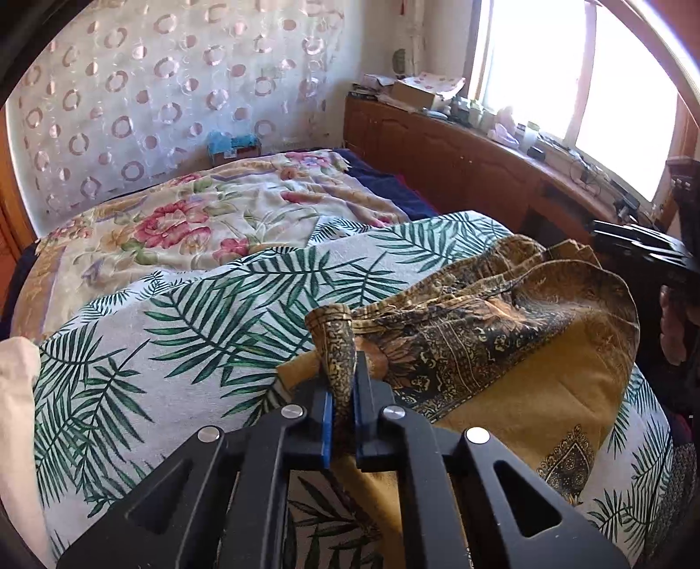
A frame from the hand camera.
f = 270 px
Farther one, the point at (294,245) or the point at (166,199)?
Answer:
I'd go with the point at (166,199).
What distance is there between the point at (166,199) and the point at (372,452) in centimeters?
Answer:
100.0 cm or so.
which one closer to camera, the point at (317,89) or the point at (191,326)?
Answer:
Pretty sure it's the point at (191,326).
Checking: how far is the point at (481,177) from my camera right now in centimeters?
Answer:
I'd say 109.9 cm.
